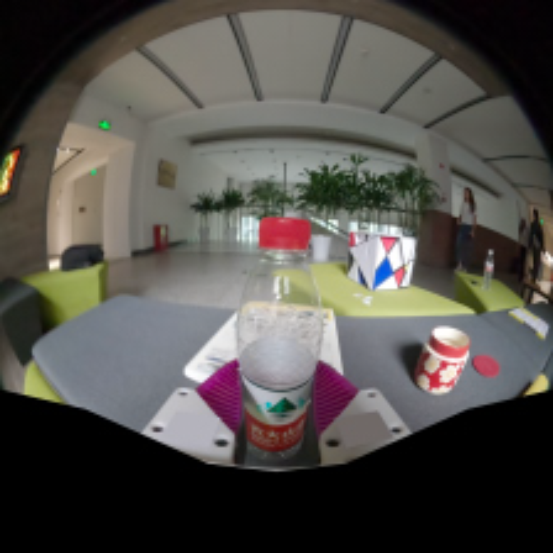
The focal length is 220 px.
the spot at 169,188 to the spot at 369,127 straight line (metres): 4.9
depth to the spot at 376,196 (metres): 3.3
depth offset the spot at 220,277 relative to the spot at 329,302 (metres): 1.7
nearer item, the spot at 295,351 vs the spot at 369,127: spot at 295,351
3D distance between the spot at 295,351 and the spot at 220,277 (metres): 2.4
